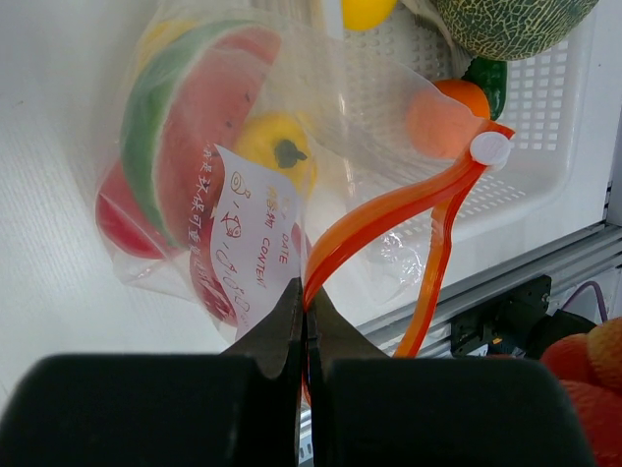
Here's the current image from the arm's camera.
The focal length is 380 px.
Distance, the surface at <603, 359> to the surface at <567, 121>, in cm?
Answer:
33.7 cm
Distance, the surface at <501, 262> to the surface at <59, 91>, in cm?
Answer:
55.1 cm
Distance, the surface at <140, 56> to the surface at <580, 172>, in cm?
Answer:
60.5 cm
